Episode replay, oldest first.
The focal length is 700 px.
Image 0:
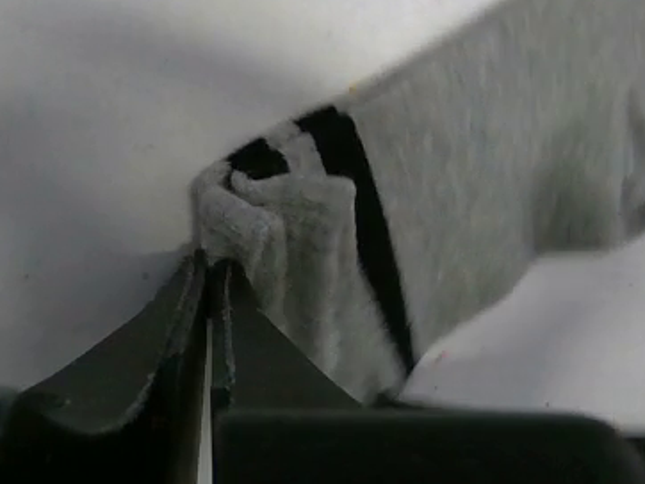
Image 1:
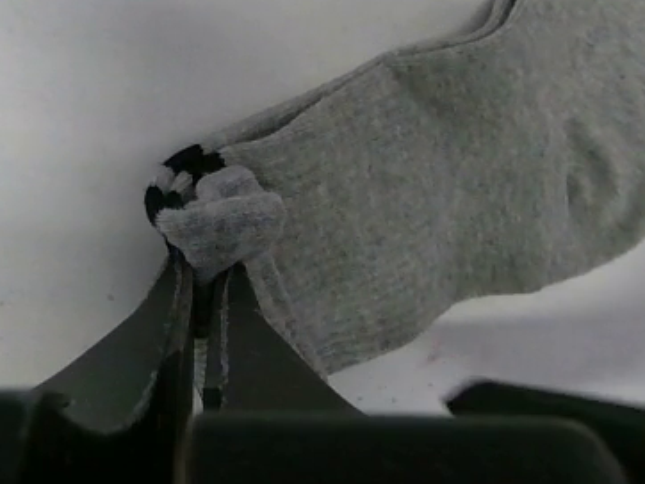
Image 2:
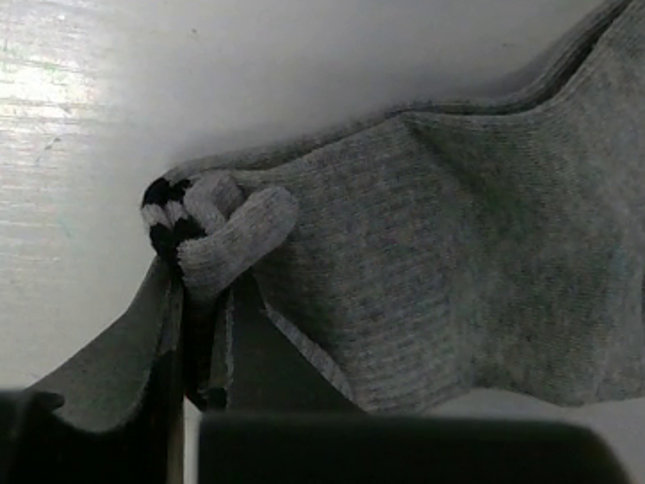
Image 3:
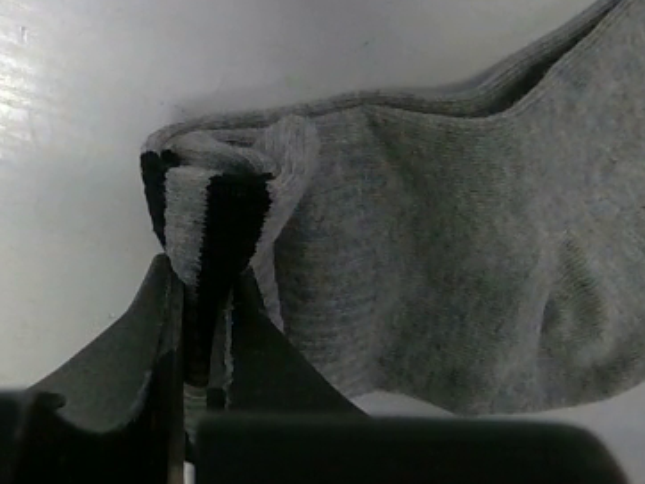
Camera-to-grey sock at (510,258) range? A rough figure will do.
18 cm.

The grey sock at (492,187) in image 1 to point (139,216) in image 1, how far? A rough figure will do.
10 cm.

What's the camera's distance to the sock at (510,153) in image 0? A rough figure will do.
20 cm.

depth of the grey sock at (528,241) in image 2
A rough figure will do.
17 cm.

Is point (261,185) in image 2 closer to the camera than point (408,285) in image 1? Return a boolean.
True

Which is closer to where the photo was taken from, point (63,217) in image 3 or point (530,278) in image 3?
Point (63,217) in image 3.

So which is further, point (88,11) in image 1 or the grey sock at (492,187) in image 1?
The grey sock at (492,187) in image 1.

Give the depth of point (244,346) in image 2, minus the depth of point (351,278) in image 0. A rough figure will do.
-8 cm.

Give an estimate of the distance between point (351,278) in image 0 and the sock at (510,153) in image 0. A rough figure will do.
6 cm.

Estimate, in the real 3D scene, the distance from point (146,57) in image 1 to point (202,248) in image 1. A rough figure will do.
4 cm.

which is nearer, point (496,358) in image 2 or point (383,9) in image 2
Point (383,9) in image 2.

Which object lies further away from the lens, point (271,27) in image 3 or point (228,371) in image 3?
Point (271,27) in image 3.

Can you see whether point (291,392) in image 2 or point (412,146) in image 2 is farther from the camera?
Point (412,146) in image 2.

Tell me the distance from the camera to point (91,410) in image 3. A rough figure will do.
7 cm.

